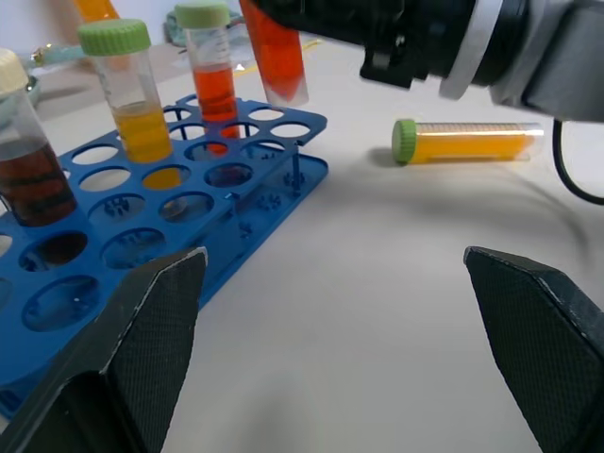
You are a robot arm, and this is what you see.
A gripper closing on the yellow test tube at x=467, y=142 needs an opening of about 3 cm.
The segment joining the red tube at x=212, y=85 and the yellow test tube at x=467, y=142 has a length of 20 cm.
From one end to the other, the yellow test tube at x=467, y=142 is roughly 12 cm.
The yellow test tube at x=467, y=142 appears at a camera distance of 30 cm.
